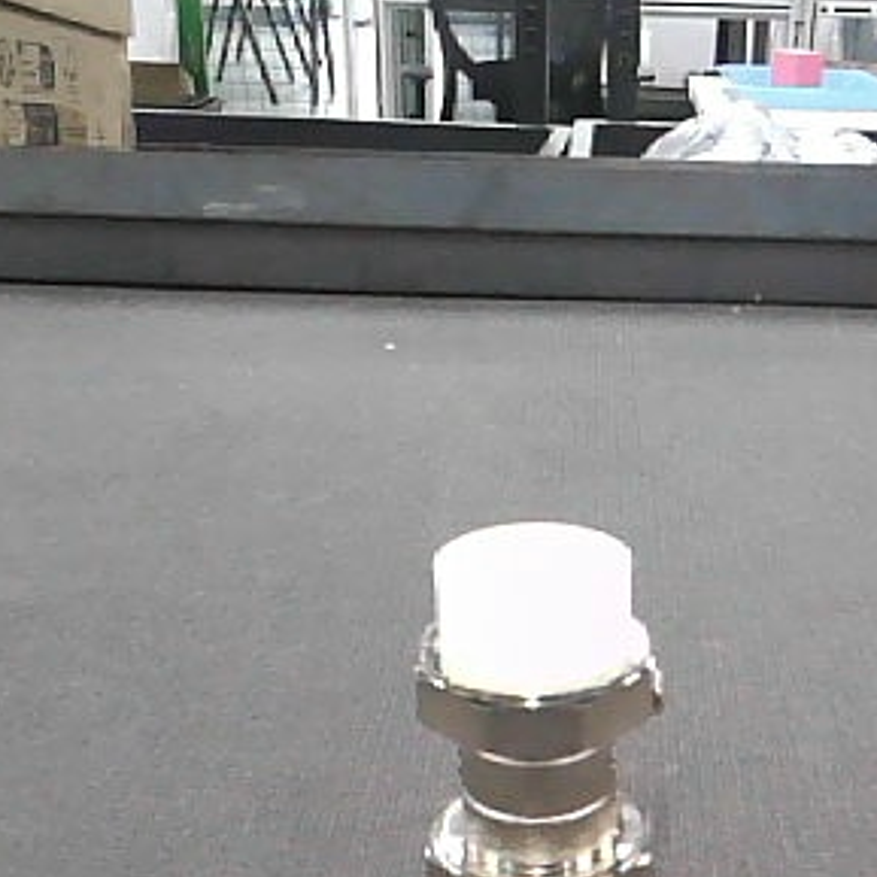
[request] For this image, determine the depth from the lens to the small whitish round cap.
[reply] Approximately 11.1 inches
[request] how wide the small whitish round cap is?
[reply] Approximately 1.4 inches
